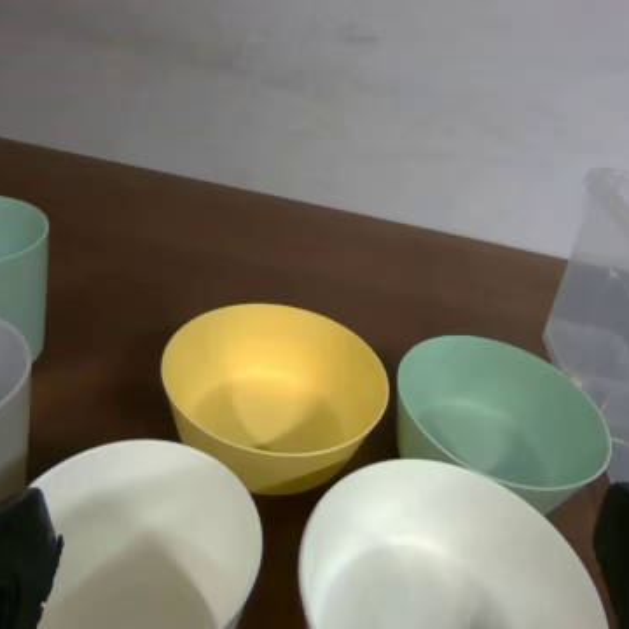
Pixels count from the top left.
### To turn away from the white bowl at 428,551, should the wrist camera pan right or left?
Left.

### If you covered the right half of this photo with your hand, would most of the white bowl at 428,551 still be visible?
No.

